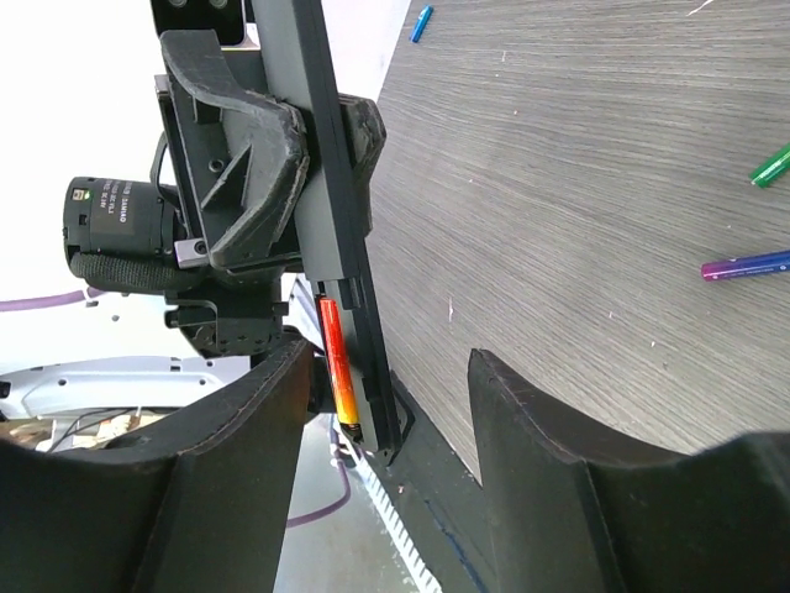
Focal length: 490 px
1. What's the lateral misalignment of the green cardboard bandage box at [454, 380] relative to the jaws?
Not visible.
